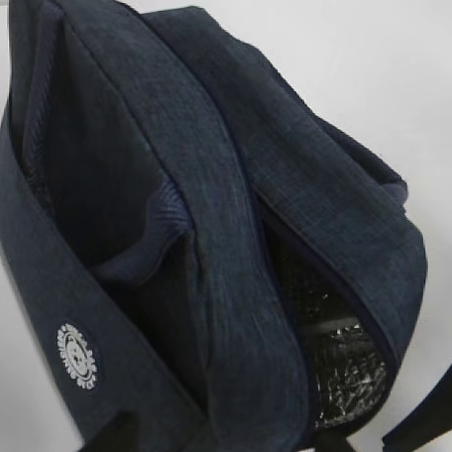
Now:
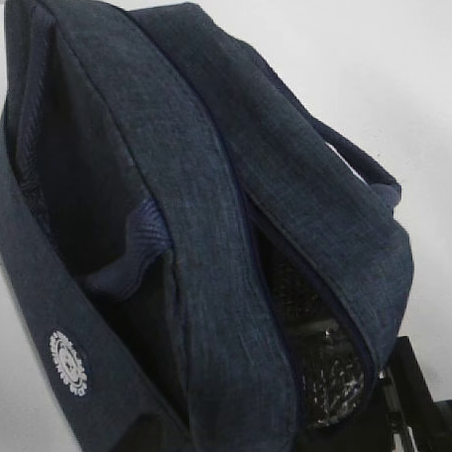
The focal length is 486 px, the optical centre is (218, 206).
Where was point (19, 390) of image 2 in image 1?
[22, 386]
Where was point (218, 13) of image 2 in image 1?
[220, 15]
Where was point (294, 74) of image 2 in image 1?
[296, 75]
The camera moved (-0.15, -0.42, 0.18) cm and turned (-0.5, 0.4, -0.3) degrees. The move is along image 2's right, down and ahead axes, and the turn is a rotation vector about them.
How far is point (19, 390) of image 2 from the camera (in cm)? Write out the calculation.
Same point in image 1: (22, 386)
Lens distortion: small
With the camera's turn undone = (22, 386) rotated by (0.5, -0.4, 0.3) degrees = (18, 381)
Disparity in y = 381 - 390 = -9 px, too small to triangulate
Depth by eye ~ 26.6 cm
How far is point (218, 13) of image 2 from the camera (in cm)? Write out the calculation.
Same point in image 1: (220, 15)
Lens distortion: small
With the camera's turn undone = (220, 15) rotated by (0.5, -0.4, 0.3) degrees = (218, 10)
Disparity in y = 10 - 13 = -3 px, too small to triangulate
Depth by eye ~ 55.2 cm
